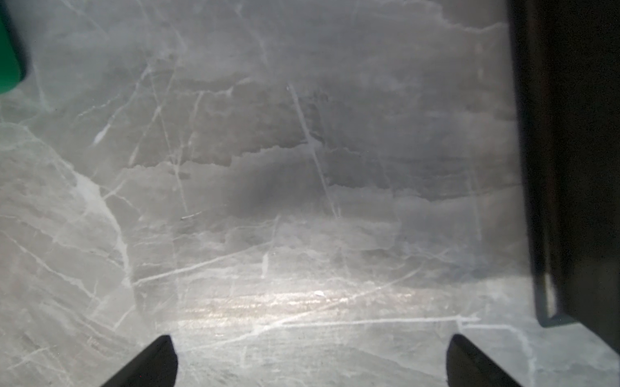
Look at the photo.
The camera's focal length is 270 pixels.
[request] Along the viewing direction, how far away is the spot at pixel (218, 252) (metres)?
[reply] roughly 0.123 m
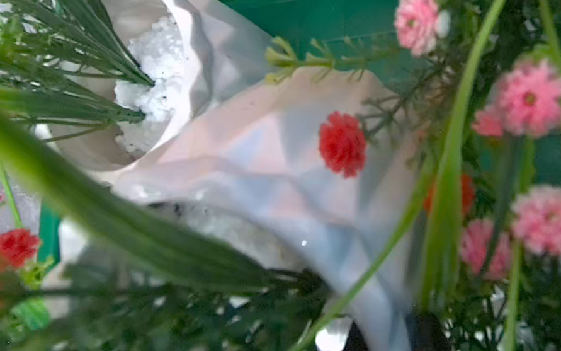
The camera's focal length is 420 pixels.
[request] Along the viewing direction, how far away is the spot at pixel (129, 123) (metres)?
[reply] roughly 0.216 m
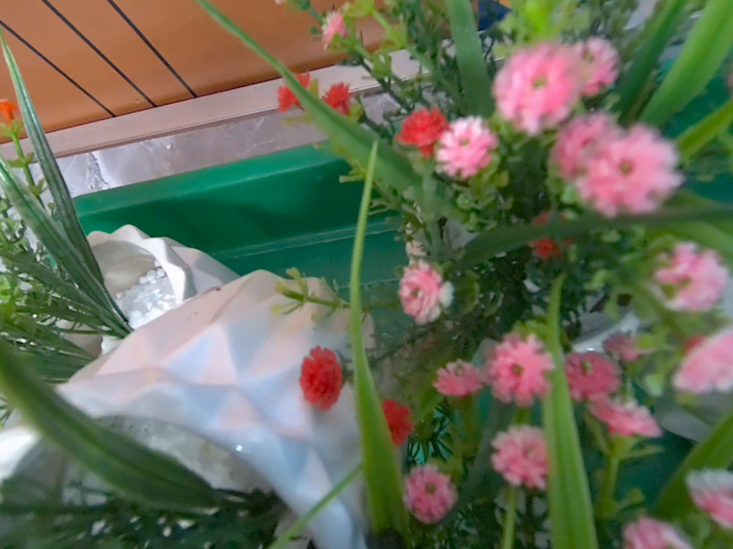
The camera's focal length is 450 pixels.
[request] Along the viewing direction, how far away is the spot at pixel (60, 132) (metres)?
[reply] roughly 0.363 m
